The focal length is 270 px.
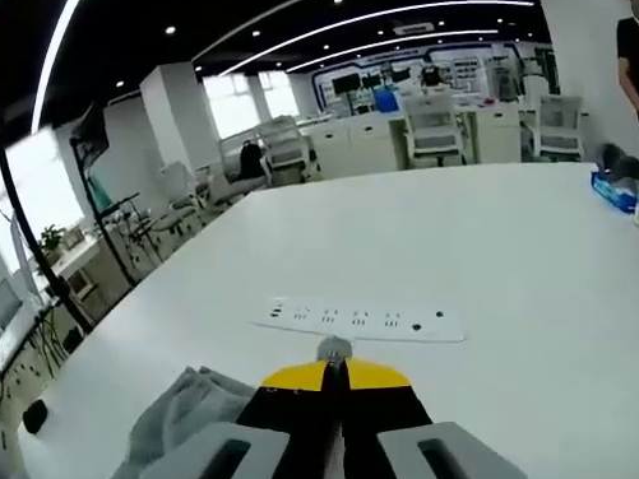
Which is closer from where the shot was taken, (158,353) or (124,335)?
(158,353)

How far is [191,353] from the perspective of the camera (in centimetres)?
34.6

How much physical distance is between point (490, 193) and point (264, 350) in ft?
1.80

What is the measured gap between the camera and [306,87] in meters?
5.77

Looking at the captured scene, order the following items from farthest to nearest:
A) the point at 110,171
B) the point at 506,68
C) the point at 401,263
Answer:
the point at 110,171
the point at 506,68
the point at 401,263

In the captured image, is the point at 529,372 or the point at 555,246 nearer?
the point at 529,372

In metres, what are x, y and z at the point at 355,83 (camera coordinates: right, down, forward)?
(0.725, -3.262, 4.916)

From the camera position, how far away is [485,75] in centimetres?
222.9

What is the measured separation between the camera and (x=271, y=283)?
456 millimetres

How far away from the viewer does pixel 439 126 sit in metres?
2.08

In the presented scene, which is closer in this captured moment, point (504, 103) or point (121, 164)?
point (504, 103)

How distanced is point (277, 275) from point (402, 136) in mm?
2433

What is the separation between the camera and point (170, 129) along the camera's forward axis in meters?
3.52

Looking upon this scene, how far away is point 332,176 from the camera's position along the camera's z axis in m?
2.73

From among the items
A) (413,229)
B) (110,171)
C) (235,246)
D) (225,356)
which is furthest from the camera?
(110,171)

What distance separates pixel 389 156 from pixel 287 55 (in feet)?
16.04

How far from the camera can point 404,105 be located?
2142 mm

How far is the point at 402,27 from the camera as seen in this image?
4452 mm

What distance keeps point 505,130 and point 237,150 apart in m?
2.68

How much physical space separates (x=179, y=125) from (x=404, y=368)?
439.7cm

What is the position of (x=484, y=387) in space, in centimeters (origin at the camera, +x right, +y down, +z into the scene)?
(15.6, 14.2, 19.3)

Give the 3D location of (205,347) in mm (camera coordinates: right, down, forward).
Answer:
(-170, 160, 353)

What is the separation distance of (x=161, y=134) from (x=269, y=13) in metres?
2.57
